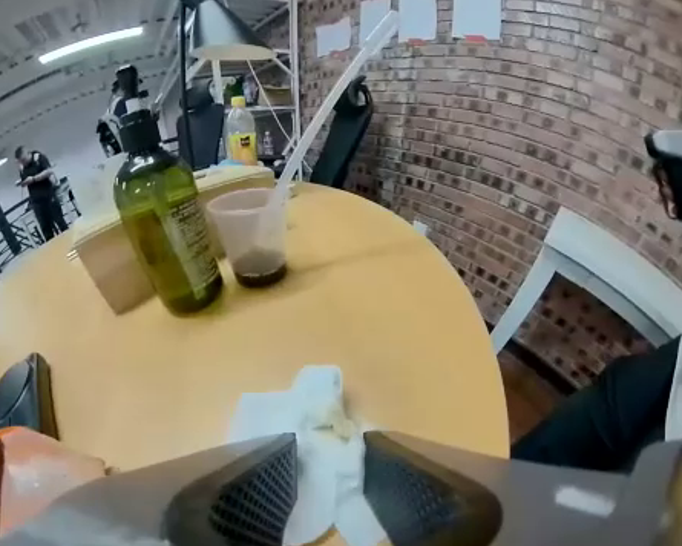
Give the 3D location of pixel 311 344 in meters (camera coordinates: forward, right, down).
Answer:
(0.161, -0.021, 0.051)

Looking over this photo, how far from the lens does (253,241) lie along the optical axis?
18.7 cm

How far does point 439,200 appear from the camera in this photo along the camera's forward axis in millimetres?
1197

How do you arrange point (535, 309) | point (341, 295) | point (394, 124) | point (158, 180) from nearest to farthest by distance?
1. point (158, 180)
2. point (341, 295)
3. point (535, 309)
4. point (394, 124)

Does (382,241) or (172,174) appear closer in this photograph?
(172,174)

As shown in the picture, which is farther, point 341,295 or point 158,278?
point 341,295

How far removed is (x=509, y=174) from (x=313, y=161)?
4.609 feet

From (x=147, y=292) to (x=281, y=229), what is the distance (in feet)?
0.51

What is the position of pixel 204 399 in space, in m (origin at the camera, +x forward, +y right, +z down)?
(0.117, -0.086, 0.077)

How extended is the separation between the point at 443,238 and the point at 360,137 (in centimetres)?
67.2

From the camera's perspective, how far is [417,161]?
1212mm

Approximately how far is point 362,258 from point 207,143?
5.421 ft

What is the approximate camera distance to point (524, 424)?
30.70 inches

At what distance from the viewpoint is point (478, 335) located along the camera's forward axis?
0.575 ft

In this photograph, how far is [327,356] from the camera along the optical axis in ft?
0.50

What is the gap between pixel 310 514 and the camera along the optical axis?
77mm

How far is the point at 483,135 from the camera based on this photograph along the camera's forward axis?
3.004 ft

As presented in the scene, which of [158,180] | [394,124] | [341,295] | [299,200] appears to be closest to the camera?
[158,180]

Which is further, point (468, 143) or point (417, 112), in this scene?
point (417, 112)

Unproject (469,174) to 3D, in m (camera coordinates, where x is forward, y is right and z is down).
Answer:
(1.029, 0.605, -0.483)

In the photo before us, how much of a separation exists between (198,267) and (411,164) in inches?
52.41

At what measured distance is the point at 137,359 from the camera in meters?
0.13

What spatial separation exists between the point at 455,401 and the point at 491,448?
0.04 meters
